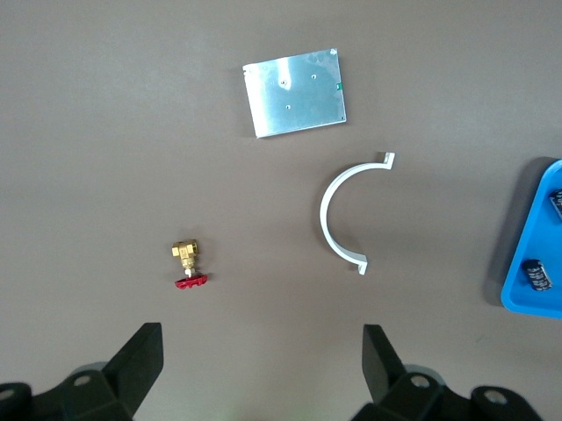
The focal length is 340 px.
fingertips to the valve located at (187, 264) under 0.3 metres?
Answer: nope
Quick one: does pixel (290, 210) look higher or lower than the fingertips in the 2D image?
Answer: higher
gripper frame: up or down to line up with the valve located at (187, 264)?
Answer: down
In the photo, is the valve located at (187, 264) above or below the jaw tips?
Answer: above
